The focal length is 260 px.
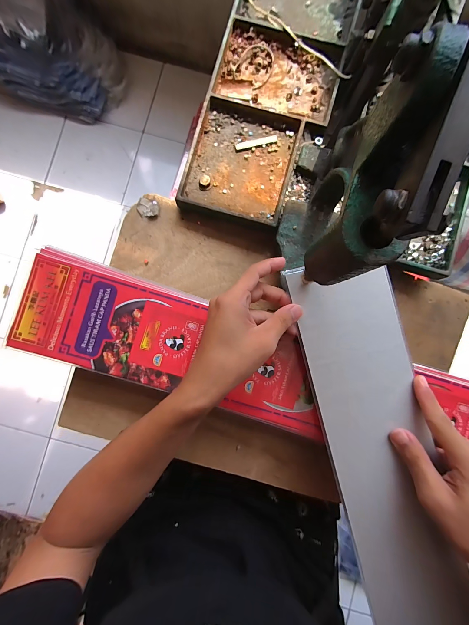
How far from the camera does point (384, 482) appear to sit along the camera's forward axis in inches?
10.72

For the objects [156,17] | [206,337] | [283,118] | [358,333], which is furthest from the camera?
[156,17]

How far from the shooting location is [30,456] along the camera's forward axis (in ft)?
3.57

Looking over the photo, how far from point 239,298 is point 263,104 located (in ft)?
0.94

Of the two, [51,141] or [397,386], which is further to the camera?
[51,141]

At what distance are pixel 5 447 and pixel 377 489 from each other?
4.626ft

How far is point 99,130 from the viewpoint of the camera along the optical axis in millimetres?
1137

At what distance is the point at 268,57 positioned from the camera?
350 mm

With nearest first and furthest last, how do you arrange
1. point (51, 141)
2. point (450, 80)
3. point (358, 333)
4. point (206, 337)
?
point (450, 80), point (206, 337), point (358, 333), point (51, 141)

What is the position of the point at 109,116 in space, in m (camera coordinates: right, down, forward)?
(-0.546, -0.857, 1.143)

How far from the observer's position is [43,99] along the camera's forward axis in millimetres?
1081

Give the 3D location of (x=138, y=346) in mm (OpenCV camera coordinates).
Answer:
(-110, 39, 300)

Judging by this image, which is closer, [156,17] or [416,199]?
[416,199]

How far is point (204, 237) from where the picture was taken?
1.149ft

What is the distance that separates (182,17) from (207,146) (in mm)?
1172

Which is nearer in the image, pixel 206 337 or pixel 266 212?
pixel 206 337

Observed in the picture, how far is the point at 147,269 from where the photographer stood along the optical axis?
34.5 cm

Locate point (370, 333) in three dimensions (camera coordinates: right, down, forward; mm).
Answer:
(147, 23, 282)

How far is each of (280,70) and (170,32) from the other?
3.688ft

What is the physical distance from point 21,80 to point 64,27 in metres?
0.27

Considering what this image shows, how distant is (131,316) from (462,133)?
0.969 feet

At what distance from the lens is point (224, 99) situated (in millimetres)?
338

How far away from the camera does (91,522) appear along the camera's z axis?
0.26 m
